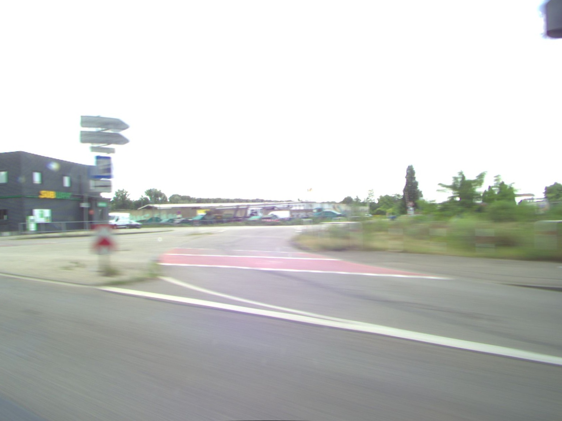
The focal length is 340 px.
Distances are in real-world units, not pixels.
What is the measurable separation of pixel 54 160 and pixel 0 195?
5.64 metres

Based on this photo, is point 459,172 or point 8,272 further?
point 459,172

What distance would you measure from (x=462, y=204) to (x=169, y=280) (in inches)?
1503

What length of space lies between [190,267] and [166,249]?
6.43 metres

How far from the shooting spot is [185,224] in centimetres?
6197

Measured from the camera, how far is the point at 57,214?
34.1 meters

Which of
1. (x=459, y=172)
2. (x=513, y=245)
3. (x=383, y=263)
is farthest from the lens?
(x=459, y=172)

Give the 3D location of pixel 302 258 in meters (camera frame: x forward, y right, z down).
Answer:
(12.14, 0.75, 1.61)

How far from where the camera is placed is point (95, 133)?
28.5 feet

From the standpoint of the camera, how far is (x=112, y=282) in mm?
7361

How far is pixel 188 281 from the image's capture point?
25.1 ft

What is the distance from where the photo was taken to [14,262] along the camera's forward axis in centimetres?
1120

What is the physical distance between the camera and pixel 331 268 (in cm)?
957

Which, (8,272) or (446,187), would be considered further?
(446,187)

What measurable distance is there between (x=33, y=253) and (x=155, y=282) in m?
10.9

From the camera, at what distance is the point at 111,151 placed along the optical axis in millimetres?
8824

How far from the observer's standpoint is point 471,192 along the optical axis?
36.2 m

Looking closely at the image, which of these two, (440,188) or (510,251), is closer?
(510,251)

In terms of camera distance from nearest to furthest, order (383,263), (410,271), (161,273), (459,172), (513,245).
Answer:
1. (161,273)
2. (410,271)
3. (383,263)
4. (513,245)
5. (459,172)

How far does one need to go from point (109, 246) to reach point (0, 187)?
102 feet

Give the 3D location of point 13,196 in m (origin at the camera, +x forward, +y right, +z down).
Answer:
(30.72, -24.55, -1.25)

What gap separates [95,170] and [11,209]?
29.7 metres

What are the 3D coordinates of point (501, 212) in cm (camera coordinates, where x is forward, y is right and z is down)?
(3096, 1920, 19)
